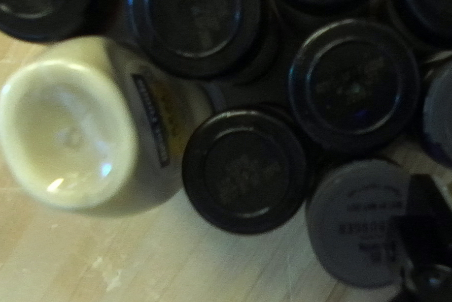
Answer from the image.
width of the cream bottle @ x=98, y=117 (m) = 0.061
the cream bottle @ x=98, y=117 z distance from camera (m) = 0.150
